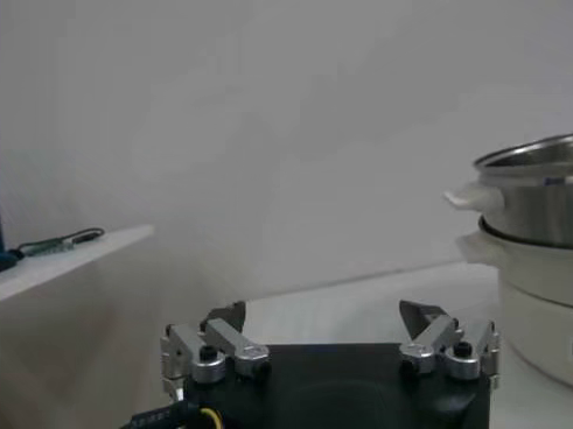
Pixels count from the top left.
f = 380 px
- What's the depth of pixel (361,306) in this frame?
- 0.643 m
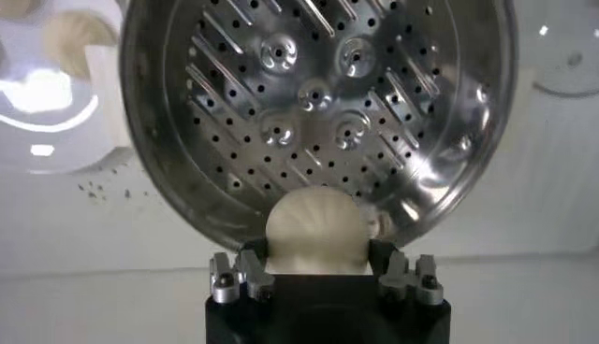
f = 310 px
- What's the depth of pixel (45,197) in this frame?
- 0.472 m
